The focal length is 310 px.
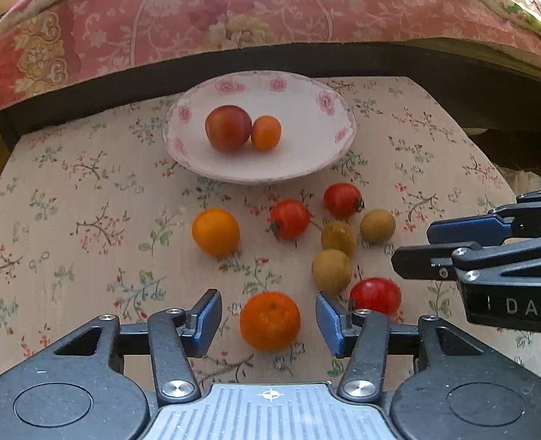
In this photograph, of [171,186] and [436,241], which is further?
[171,186]

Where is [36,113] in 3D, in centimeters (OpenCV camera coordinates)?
(-31.4, -14.4, 30.9)

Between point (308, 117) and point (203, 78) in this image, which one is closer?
point (308, 117)

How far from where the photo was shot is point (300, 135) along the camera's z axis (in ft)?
0.974

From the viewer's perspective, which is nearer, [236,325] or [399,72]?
[236,325]

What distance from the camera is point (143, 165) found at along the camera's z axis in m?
0.280

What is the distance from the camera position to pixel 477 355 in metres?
0.060

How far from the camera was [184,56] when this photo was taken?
324 mm

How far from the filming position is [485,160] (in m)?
0.291

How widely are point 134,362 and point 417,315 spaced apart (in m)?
0.192

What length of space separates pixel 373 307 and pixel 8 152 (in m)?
0.495

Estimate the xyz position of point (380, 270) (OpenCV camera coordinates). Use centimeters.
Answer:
(8.1, 3.7, 21.5)

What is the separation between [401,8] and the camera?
32.0 cm

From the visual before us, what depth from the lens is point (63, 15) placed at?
252 mm

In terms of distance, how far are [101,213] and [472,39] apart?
569mm

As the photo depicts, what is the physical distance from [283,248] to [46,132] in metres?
0.348

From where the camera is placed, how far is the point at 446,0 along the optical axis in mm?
315
